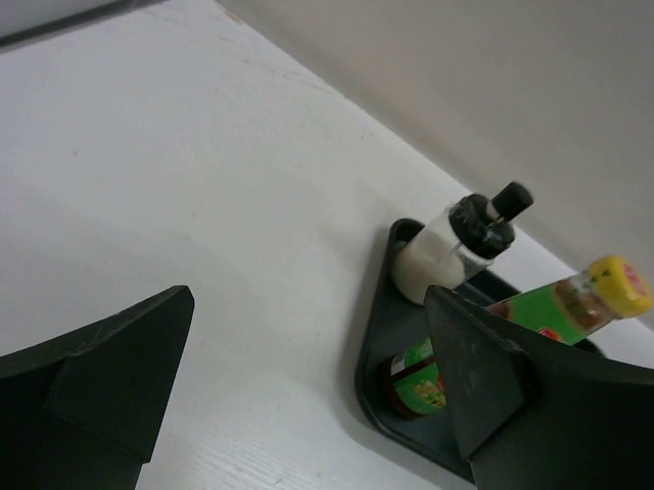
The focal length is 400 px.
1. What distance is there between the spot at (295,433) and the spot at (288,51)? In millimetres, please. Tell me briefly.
About 510 mm.
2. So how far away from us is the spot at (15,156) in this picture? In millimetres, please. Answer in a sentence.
It's roughly 278 mm from the lens.
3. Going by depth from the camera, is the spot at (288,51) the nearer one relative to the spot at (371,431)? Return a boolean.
false
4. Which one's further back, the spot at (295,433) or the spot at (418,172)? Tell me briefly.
Looks like the spot at (418,172).
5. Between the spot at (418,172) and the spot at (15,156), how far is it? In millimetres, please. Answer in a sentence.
My estimate is 452 mm.
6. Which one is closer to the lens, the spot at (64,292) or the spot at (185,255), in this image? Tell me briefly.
Closer: the spot at (64,292)
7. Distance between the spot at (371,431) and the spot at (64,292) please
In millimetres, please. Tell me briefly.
Somewhere around 232 mm.
